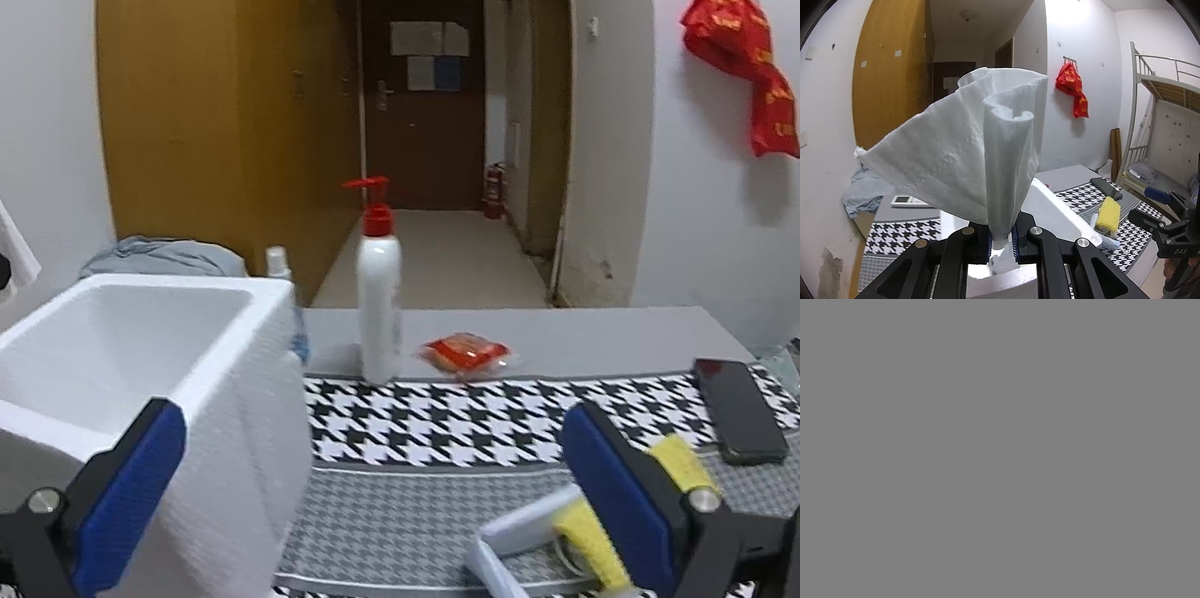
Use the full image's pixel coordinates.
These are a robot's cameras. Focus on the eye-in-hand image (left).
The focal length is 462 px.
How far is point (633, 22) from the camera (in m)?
1.14
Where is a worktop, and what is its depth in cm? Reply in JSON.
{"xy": [446, 436], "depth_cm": 37.6}
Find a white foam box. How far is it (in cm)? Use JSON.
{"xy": [131, 383], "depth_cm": 32.2}
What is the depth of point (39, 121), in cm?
110.9
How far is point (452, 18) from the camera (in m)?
3.36
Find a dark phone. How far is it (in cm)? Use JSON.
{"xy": [739, 421], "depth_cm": 31.5}
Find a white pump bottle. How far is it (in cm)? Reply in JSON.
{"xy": [379, 307], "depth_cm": 41.8}
